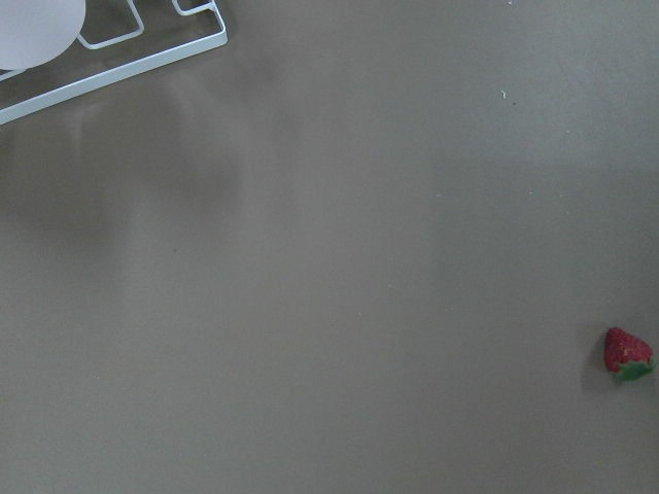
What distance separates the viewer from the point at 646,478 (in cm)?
34.1

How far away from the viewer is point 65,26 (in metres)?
0.27

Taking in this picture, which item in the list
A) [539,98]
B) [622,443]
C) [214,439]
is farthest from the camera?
[539,98]

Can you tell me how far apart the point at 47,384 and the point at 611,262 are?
1.366ft

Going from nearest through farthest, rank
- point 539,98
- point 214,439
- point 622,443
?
point 214,439
point 622,443
point 539,98

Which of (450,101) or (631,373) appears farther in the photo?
(450,101)

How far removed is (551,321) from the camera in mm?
357

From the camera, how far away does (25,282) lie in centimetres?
32.8

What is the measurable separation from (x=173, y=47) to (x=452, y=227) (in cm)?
25.5

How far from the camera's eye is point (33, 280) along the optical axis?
32.9cm

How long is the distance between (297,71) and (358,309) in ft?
0.63

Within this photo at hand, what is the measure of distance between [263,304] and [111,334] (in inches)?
4.10

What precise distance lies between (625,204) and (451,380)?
202 millimetres

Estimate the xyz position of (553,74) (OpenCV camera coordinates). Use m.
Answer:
(0.186, -0.146, 0.399)

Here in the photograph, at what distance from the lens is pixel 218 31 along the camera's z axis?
0.38 meters

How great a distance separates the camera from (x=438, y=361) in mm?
344

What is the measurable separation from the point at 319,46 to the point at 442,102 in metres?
0.11

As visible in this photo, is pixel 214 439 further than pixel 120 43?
No

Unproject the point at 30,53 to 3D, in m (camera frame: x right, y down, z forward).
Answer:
(-0.167, -0.110, 0.265)

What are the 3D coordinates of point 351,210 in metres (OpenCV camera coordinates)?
(0.016, -0.030, 0.360)

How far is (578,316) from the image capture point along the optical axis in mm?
360

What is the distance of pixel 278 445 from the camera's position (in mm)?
323

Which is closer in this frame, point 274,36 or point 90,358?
point 90,358
